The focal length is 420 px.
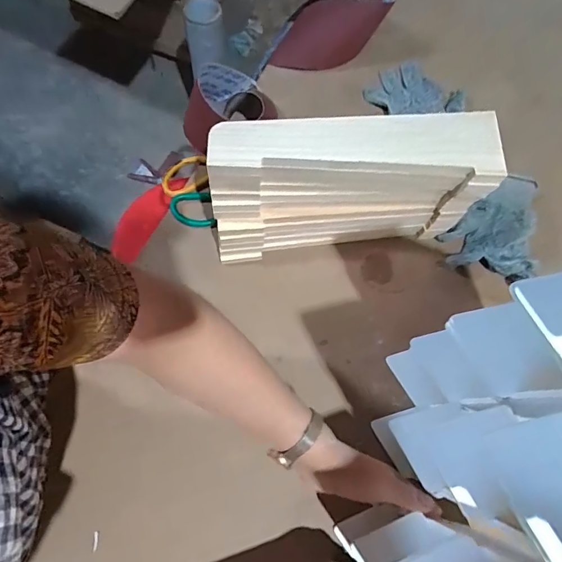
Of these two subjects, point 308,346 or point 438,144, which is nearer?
point 438,144

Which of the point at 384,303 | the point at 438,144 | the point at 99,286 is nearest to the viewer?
the point at 99,286

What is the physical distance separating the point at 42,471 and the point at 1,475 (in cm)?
23.7

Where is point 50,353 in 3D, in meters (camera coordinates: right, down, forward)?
(-0.131, 0.041, 0.238)

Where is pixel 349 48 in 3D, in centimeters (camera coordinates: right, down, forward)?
(11.0, -37.2, 66.9)

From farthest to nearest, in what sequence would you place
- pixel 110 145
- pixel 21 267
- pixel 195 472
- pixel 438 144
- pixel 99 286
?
pixel 110 145 → pixel 195 472 → pixel 438 144 → pixel 99 286 → pixel 21 267

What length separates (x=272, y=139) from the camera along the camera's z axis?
416mm

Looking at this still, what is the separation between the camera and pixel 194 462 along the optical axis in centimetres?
49.2

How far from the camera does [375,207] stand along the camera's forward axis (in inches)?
19.70

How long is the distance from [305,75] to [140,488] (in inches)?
24.72

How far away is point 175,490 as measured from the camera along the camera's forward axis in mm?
481

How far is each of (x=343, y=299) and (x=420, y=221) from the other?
14.1 centimetres

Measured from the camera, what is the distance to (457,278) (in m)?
0.569

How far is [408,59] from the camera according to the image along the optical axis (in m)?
0.683

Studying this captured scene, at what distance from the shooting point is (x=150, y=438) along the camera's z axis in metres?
0.497

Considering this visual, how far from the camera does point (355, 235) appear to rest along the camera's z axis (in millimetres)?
554

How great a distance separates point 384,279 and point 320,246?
95 millimetres

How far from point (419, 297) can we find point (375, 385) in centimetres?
13.1

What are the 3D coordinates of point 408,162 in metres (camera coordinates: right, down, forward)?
(0.130, -0.122, 0.429)

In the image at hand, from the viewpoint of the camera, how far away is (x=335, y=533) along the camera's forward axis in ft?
1.506

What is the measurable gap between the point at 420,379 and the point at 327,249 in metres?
0.215

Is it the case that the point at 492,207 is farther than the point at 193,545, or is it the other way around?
the point at 492,207

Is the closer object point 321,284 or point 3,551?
point 3,551
